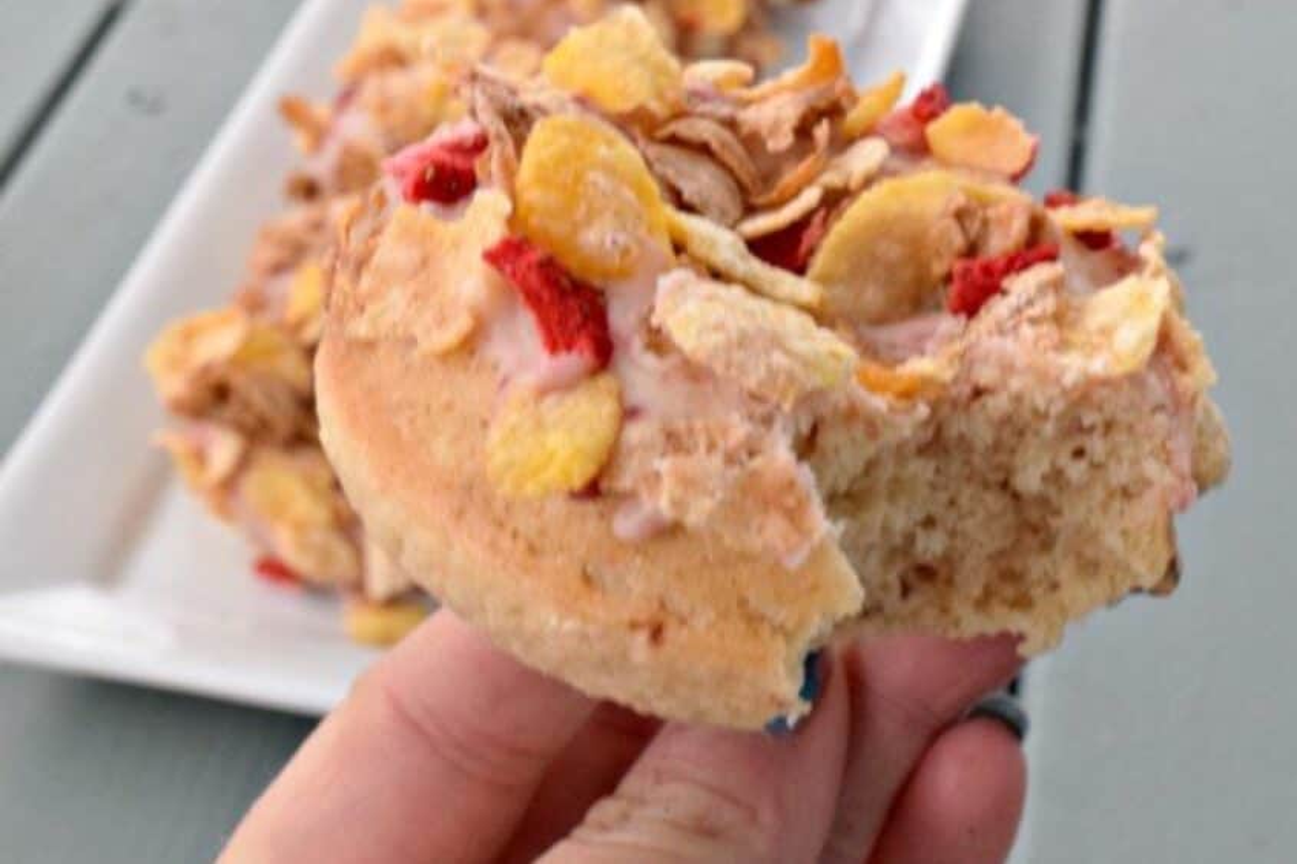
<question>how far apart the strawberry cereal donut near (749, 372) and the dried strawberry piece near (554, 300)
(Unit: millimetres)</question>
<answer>18 millimetres</answer>
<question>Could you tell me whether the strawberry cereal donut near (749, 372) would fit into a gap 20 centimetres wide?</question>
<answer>yes</answer>
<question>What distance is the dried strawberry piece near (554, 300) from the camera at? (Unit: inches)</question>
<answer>8.3 inches</answer>
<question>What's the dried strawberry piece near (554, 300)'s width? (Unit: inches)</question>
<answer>0.2 inches</answer>
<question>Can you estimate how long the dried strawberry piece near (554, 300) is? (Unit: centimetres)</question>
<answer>1.4 centimetres</answer>
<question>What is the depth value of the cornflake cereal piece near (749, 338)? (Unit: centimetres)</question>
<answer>20.7 centimetres</answer>
